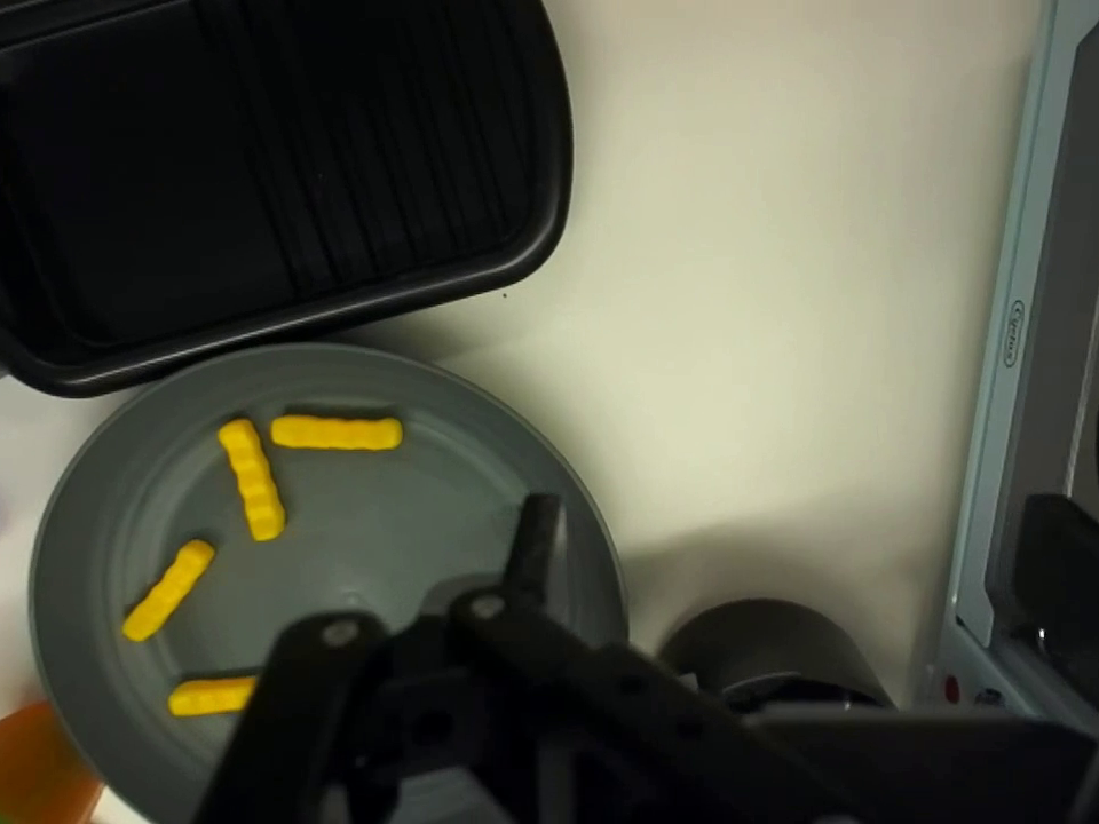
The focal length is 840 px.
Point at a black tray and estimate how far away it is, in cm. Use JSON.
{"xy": [206, 175], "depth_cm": 34.9}
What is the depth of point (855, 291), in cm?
37.2
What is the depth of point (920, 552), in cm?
40.4
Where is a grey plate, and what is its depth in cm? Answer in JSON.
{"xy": [405, 513], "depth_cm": 38.4}
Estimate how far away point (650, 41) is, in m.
0.346
